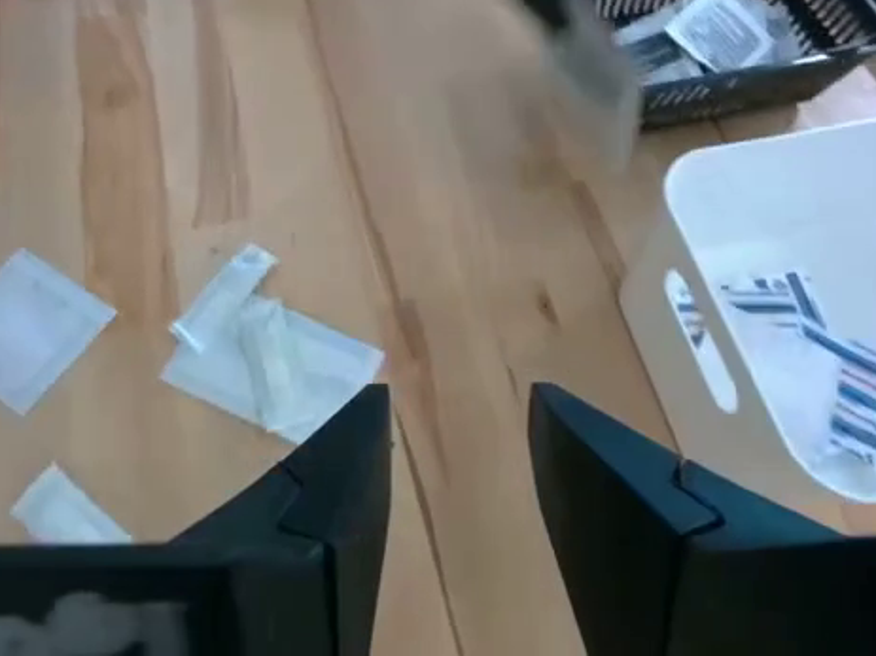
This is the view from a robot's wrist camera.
Lining my fingers up with the white bin at (x=875, y=203) takes a sideways move of 221mm right.
In the pointing direction, the distance still to close between the jaws and the white bin at (x=875, y=203) is 213mm.
